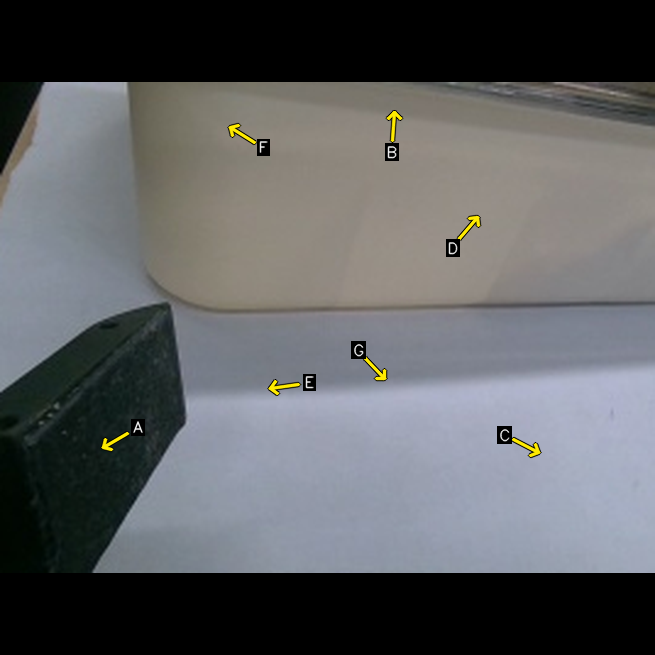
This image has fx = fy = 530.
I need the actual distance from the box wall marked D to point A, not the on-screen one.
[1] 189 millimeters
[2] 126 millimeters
2

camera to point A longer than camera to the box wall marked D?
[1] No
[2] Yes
1

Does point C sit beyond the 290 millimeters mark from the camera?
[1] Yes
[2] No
2

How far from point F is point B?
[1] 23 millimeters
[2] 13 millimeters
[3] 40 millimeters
3

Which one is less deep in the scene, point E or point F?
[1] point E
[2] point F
2

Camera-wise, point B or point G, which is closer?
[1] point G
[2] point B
2

